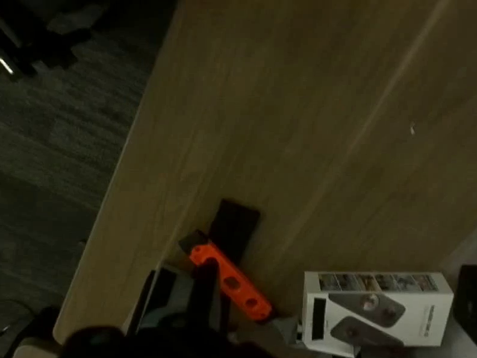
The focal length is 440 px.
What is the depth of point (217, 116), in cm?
62.9
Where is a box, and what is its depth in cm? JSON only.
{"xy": [368, 308], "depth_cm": 72.3}
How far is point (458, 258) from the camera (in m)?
0.745
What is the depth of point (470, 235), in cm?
72.3
